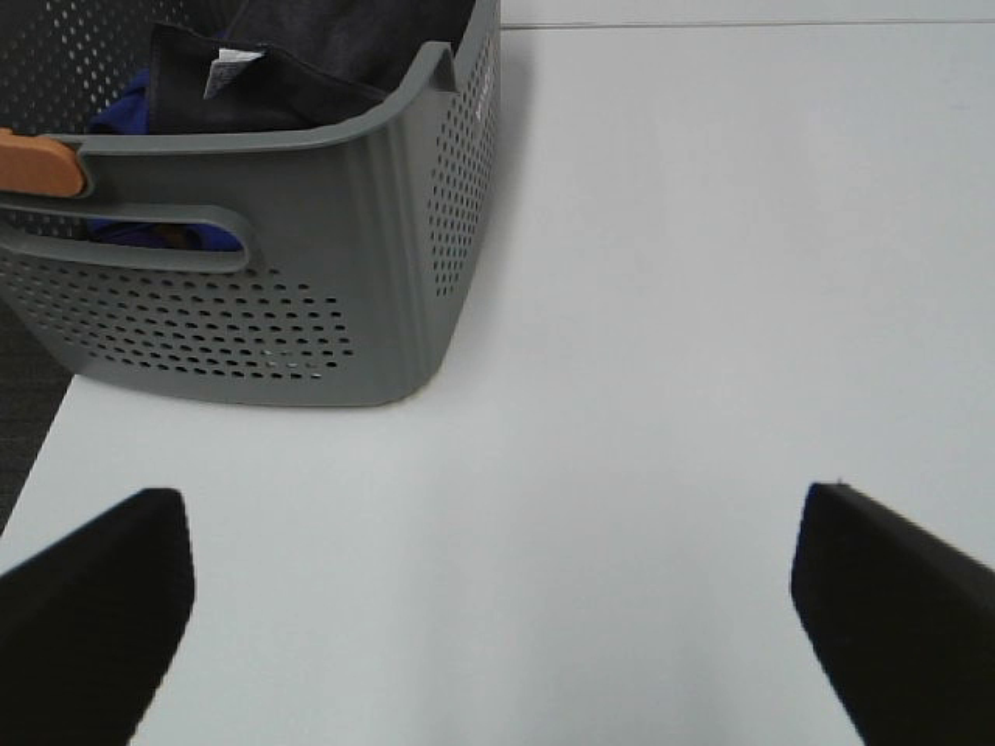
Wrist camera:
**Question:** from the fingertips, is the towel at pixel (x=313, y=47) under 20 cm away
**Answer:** Nope

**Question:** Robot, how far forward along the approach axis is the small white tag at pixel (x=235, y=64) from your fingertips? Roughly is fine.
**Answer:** Something like 35 cm.

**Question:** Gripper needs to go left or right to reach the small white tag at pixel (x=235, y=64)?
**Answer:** Left for the small white tag at pixel (x=235, y=64).

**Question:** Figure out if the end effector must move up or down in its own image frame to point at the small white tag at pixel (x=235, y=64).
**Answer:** Head up to aim at the small white tag at pixel (x=235, y=64).

